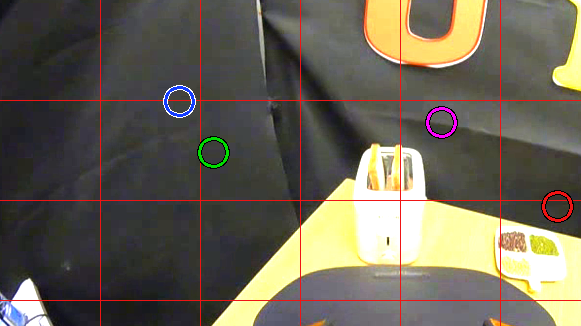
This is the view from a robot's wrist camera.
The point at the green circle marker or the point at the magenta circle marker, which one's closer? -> The point at the magenta circle marker sits closer.
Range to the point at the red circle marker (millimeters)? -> 531 millimetres, roughly.
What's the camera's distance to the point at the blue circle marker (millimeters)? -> It's roughly 708 millimetres from the lens.
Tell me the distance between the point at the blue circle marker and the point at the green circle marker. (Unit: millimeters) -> Around 181 millimetres, point to point.
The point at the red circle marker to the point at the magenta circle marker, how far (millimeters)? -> approx 386 millimetres
